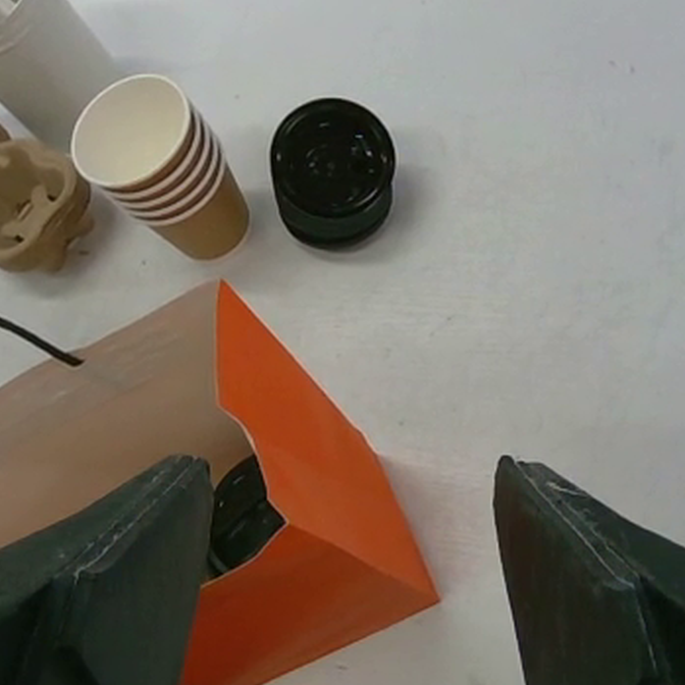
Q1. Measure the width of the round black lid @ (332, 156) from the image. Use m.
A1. 0.085 m

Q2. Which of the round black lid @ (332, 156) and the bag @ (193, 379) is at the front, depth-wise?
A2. Closer: the bag

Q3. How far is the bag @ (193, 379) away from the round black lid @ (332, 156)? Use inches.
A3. Around 10.2 in.

